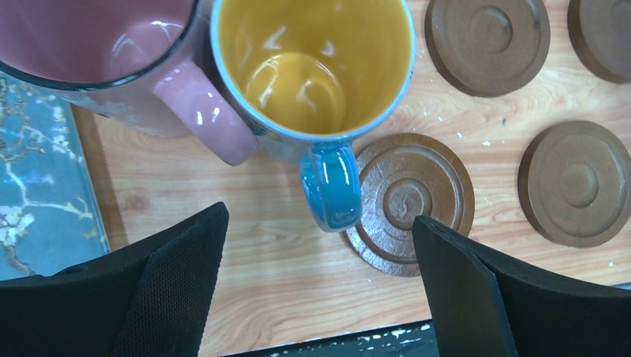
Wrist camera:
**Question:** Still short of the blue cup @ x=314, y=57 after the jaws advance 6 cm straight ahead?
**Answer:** Yes.

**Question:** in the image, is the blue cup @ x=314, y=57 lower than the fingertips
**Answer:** No.

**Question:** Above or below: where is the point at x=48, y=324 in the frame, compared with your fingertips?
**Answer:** Below.

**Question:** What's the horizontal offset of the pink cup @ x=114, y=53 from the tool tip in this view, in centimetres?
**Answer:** Left 14.0 cm.

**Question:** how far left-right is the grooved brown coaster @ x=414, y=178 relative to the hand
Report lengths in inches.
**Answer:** Right 2.8 in.

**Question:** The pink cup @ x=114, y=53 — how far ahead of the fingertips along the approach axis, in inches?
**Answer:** Roughly 4.7 in.

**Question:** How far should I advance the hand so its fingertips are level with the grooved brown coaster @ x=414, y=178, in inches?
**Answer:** Roughly 3.2 in.

